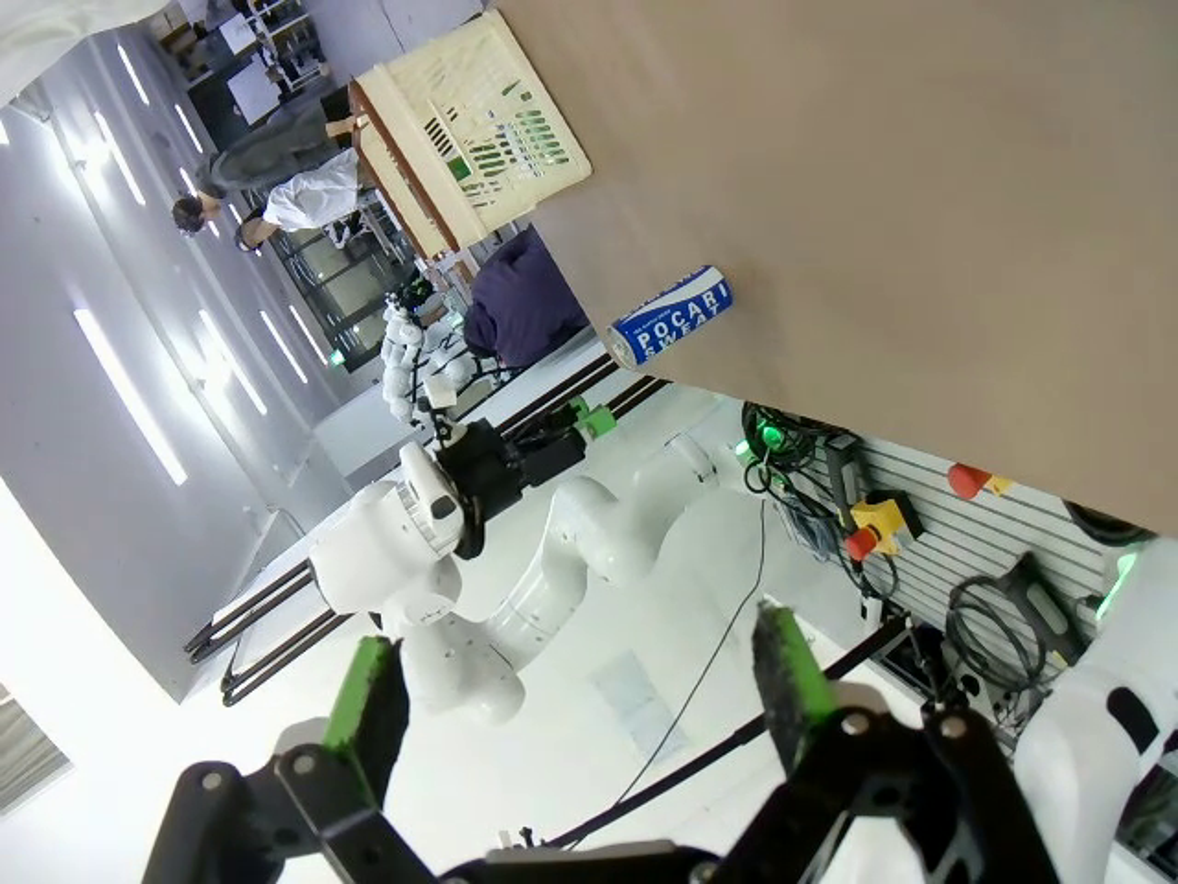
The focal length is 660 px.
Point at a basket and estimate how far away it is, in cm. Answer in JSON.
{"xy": [473, 120], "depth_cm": 72.2}
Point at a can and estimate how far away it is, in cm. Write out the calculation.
Pixel: (672, 317)
Edges: (656, 296), (684, 338)
Span in the image = √((684 − 656)² + (338 − 296)²) = 50 px
True span ≈ 5.1 cm
Distance from the camera = focal length × true span / span in the image = 660 × 5.1 / 50 = 67.3 cm
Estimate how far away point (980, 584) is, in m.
0.773
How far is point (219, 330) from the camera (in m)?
5.034
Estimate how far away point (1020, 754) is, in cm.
39.1
